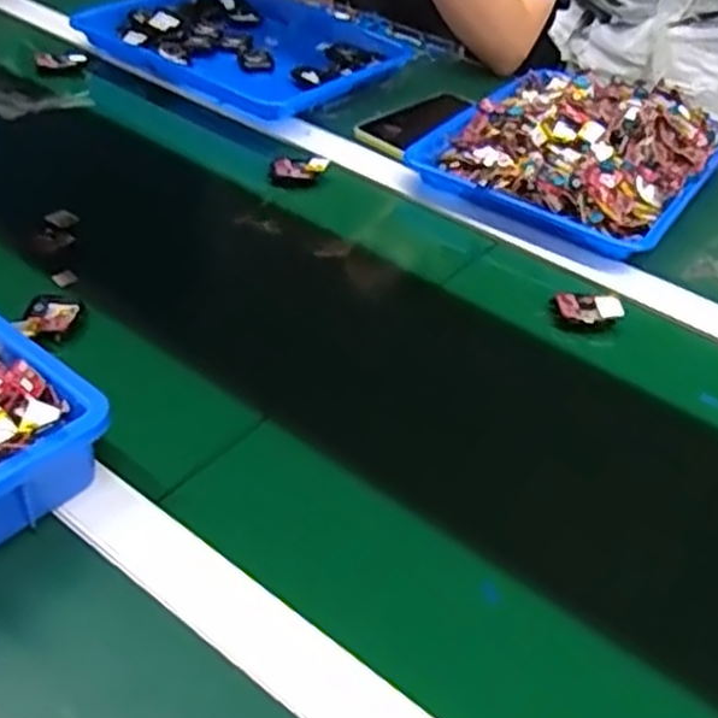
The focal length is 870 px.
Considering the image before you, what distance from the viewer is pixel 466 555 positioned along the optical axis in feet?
1.645

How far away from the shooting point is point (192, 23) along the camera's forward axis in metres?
0.965

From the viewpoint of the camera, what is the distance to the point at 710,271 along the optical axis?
2.405 feet

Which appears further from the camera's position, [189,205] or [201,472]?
[189,205]

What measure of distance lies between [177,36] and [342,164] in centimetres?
26.5

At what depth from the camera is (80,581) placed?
1.534 feet

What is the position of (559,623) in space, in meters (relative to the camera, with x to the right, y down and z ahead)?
(0.113, 0.148, 0.485)

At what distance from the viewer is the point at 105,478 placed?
1.698 ft

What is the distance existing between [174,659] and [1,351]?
0.736 ft

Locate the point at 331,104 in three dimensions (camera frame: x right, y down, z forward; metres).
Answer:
(-0.028, -0.265, 0.900)

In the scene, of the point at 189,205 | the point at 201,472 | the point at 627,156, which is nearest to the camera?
the point at 201,472

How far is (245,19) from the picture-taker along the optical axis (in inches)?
40.25

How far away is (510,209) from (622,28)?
86.5cm

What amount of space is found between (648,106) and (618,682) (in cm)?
55.3

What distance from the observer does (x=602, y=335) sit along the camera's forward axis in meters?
0.665

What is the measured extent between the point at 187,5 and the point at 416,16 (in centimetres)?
31.3

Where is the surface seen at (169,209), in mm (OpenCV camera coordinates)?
(-401, -319, 1848)

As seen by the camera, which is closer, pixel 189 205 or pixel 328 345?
pixel 328 345

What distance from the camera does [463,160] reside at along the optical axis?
31.40 inches

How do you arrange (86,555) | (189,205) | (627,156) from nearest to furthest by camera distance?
(86,555) → (627,156) → (189,205)

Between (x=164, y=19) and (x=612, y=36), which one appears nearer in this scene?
(x=164, y=19)

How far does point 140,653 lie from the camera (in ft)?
1.426

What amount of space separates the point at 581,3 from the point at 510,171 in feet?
2.788
